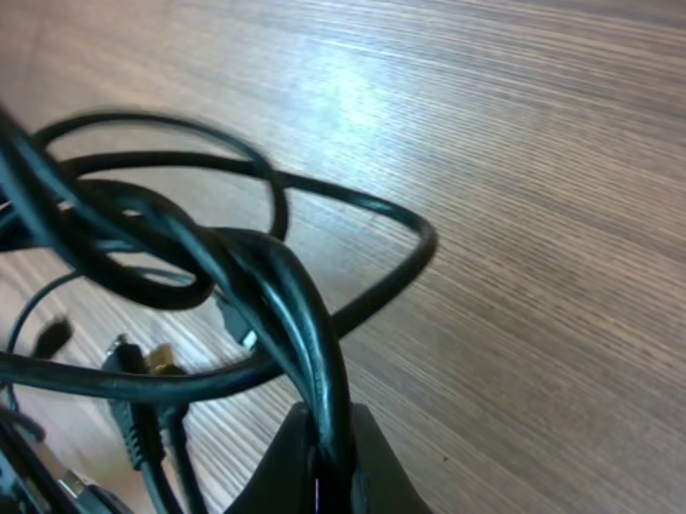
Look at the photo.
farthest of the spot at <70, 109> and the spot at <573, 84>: spot at <70, 109>
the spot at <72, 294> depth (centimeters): 44.0
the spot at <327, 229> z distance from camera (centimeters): 30.9
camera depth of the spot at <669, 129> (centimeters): 22.3
